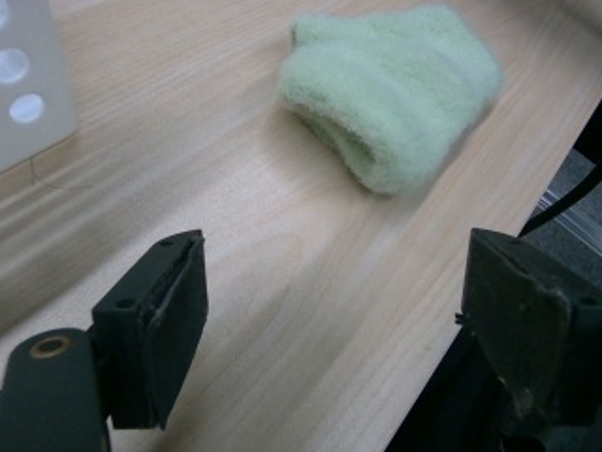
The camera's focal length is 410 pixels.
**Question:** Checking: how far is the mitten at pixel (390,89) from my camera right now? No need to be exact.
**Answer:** 148 mm

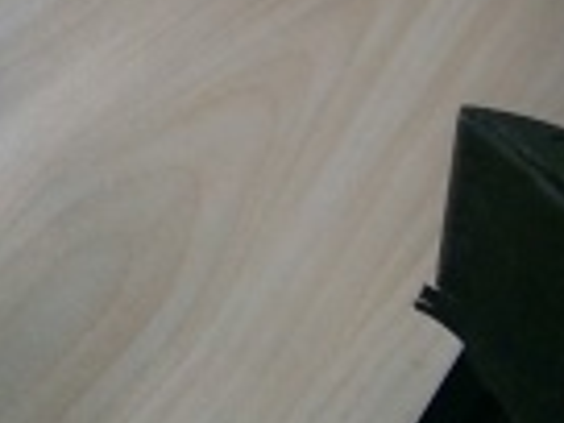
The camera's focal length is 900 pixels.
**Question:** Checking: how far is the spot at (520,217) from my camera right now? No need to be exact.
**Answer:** 89 mm

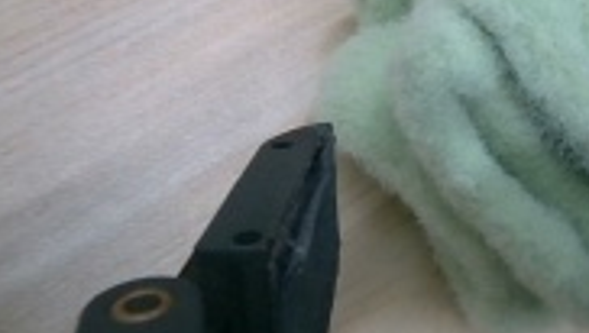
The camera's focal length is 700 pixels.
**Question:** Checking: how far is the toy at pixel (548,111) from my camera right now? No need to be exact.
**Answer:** 106 mm

